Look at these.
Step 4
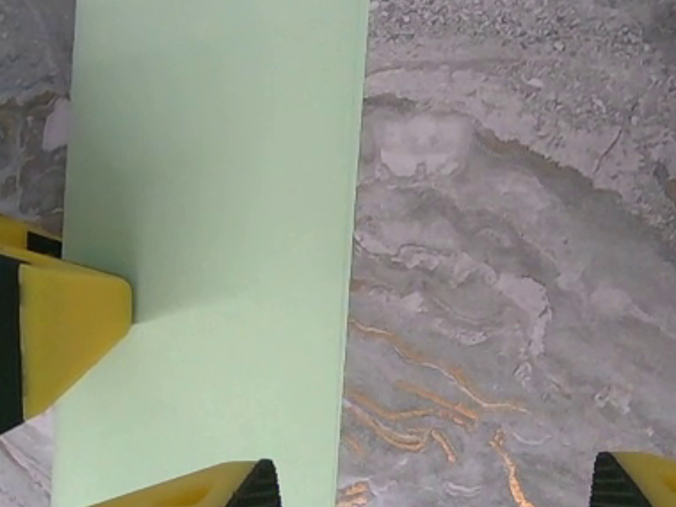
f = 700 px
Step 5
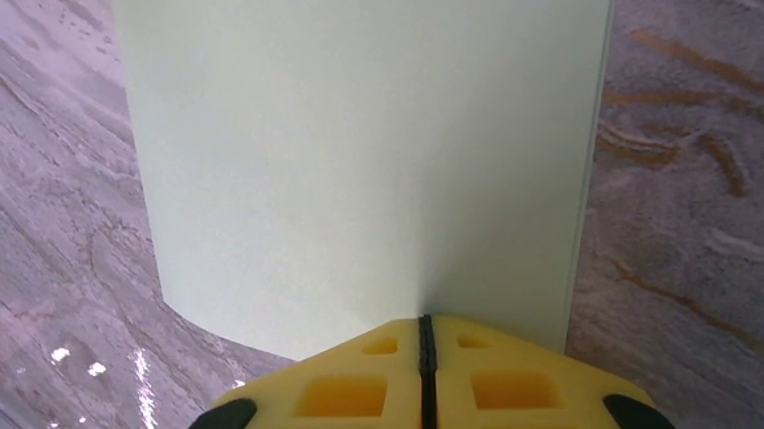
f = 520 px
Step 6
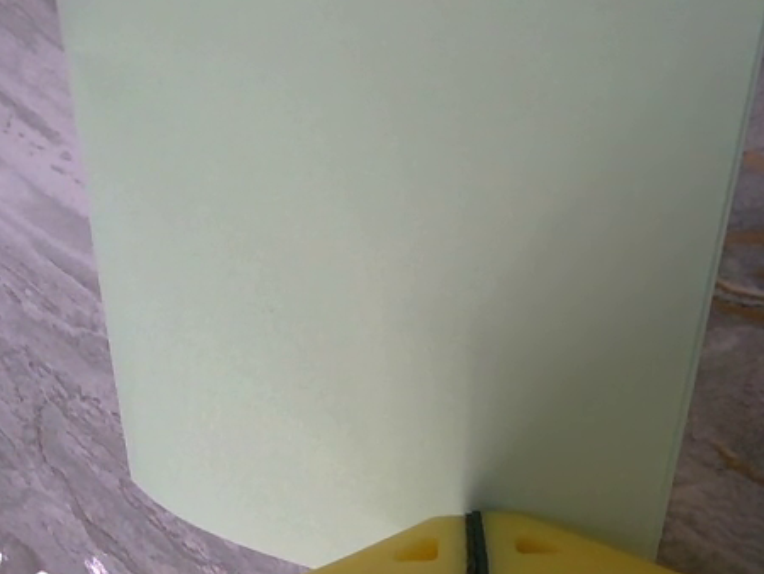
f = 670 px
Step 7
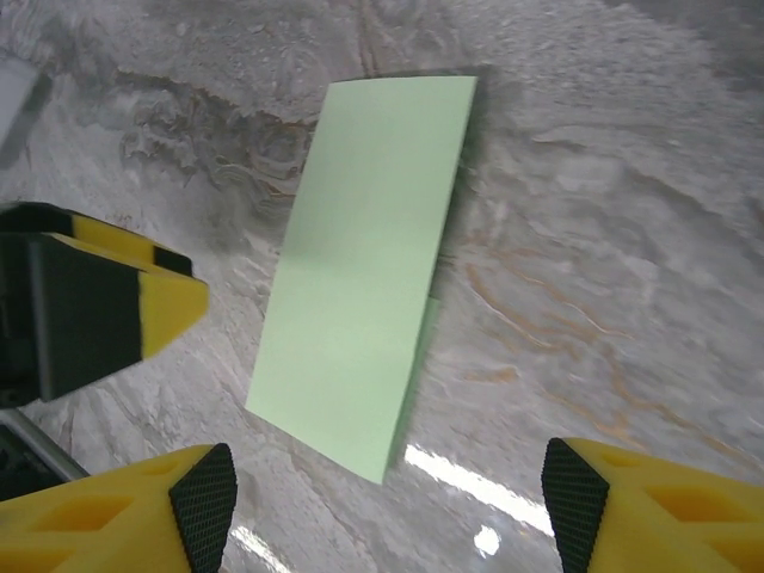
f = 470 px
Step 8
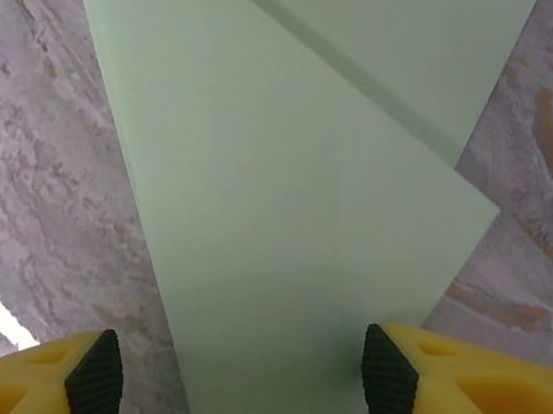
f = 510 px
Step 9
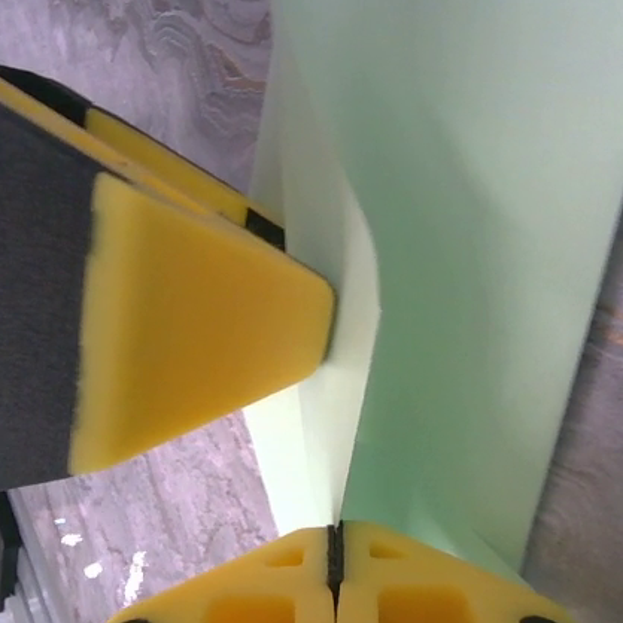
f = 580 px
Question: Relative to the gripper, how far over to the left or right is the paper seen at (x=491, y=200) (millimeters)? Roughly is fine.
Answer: 25 to the right

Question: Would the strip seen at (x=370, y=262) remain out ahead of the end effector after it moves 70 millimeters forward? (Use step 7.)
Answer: yes

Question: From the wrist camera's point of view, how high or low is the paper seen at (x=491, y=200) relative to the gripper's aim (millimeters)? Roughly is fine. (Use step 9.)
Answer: 51 up

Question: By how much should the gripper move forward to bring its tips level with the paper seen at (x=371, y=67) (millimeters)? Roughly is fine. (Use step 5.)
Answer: 7

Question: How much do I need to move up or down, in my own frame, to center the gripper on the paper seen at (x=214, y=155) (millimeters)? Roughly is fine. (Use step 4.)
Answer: 6 up

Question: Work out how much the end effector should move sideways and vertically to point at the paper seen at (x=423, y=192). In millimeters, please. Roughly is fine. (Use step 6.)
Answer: 7 to the left, then 49 up

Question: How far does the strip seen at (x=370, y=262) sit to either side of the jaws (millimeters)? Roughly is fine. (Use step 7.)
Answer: 7 to the left

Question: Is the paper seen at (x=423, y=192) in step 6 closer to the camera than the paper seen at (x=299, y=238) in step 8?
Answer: yes

